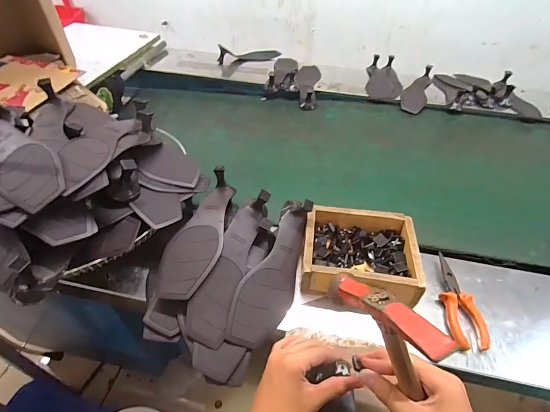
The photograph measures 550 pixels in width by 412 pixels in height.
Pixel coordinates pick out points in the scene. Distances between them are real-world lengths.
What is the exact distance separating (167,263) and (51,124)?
1.041 ft

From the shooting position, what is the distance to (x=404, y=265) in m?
0.526

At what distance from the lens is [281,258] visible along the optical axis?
524mm

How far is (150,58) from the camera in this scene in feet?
3.715

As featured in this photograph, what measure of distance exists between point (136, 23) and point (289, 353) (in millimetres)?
2201

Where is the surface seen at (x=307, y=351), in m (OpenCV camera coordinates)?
(0.036, 0.163, 0.365)

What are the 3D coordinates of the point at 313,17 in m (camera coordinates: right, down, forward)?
(0.207, -1.009, 1.740)

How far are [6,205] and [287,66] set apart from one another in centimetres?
94.6

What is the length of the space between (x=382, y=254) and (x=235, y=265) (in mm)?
246

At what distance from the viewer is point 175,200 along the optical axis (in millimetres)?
553

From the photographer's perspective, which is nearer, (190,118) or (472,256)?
(472,256)

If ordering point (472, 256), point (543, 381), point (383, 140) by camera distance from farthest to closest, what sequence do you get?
point (383, 140), point (472, 256), point (543, 381)

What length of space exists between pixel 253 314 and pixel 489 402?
1115mm

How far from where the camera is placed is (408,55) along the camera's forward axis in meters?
1.779

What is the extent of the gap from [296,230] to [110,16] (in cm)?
209.6

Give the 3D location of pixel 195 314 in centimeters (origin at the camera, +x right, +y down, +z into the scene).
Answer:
(-11.4, 15.5, 46.4)

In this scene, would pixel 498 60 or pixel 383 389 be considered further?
pixel 498 60

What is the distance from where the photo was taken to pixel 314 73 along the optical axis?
1112mm

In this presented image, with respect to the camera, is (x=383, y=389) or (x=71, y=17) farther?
(x=71, y=17)

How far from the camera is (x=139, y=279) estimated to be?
1.785ft

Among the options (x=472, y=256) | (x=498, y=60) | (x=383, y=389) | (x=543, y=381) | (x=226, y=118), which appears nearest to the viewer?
(x=383, y=389)

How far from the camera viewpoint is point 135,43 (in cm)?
122.2

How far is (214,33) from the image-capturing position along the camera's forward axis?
6.184ft
